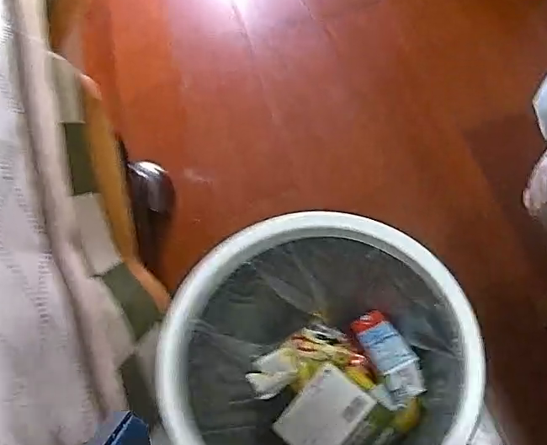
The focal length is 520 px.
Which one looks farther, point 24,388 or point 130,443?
point 24,388

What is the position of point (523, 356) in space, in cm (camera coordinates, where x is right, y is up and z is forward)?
(30.0, -16.1, 56.4)

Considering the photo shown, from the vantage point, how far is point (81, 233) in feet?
1.414

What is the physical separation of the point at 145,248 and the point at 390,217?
0.336 meters

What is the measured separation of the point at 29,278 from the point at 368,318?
0.318 m

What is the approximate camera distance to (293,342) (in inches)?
20.54

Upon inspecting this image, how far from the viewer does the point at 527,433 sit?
52.9 cm

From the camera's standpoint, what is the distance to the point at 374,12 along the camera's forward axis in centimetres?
81.7

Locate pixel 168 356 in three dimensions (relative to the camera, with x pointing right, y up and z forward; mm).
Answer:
(-83, -101, 389)

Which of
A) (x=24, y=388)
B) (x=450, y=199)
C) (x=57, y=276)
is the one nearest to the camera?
(x=24, y=388)

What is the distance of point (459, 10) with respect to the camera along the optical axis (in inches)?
30.76

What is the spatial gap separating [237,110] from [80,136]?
0.354m

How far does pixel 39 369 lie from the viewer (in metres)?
0.296

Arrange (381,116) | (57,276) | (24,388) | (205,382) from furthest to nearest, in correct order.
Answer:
(381,116)
(205,382)
(57,276)
(24,388)

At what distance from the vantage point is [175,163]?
0.790m

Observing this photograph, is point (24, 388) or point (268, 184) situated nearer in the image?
point (24, 388)

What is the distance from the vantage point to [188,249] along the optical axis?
2.389ft

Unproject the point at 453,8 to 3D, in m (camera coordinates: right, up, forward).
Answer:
(0.286, 0.364, 0.786)

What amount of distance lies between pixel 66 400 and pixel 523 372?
19.92 inches

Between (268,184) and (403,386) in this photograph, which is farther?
(268,184)

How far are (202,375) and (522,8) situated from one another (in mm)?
759

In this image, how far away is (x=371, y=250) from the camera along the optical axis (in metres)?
0.405

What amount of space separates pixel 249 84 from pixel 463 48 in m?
0.342
